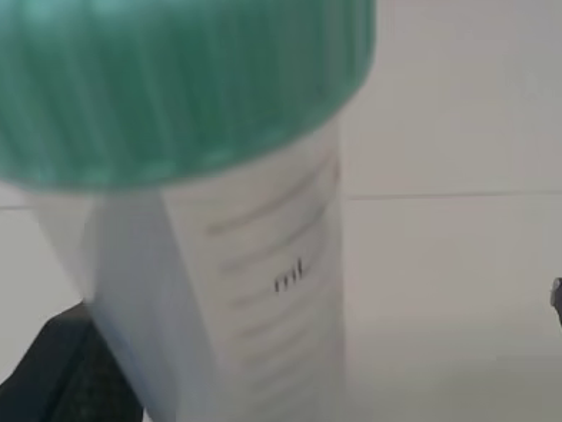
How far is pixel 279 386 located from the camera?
6.4 centimetres

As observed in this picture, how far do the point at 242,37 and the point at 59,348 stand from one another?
45mm

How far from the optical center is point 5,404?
62 mm

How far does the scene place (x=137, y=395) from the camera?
74 mm

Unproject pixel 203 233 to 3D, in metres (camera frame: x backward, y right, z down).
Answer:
(-0.050, -0.007, 0.002)

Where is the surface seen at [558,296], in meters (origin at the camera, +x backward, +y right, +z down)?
(-0.094, 0.048, 0.015)

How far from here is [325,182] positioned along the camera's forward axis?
0.199ft

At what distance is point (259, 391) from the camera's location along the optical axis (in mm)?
63

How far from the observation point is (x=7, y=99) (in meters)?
0.041

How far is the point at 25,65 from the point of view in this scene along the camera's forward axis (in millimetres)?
39

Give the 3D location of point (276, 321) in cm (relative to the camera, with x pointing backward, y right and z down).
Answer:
(-5.8, 0.0, 1.1)

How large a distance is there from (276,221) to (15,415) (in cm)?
3.6

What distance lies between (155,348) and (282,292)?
0.014 m

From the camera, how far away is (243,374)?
60 millimetres

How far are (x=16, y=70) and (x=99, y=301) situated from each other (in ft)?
0.090

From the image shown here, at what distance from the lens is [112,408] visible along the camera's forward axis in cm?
7.4
